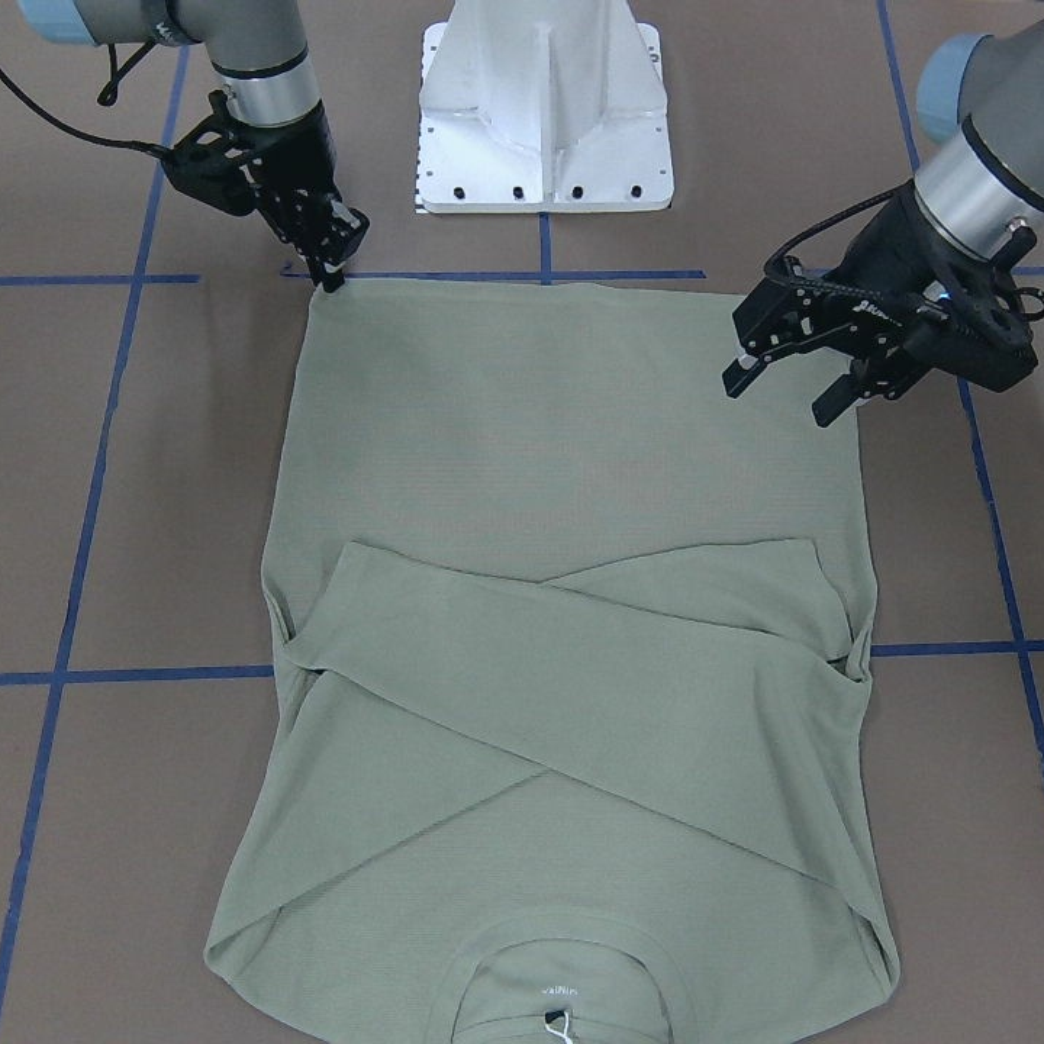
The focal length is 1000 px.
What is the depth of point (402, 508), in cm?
88.3
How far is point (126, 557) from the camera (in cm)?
85.1
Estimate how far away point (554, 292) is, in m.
0.982
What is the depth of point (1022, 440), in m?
0.947
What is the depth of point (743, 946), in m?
0.747
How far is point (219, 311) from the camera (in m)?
0.965
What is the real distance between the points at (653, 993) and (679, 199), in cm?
75.0
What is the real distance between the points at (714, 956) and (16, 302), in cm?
87.1
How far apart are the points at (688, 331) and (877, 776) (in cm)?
44.9
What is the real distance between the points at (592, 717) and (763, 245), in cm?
52.2
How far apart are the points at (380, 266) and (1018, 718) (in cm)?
72.8
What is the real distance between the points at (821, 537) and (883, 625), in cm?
9.5
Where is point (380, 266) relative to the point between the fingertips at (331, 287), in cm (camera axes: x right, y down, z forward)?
4.0, -2.9, 3.1
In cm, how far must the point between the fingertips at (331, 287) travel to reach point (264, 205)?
9.5
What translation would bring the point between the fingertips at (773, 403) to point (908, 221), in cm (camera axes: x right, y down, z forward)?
5.8, -9.0, -13.0
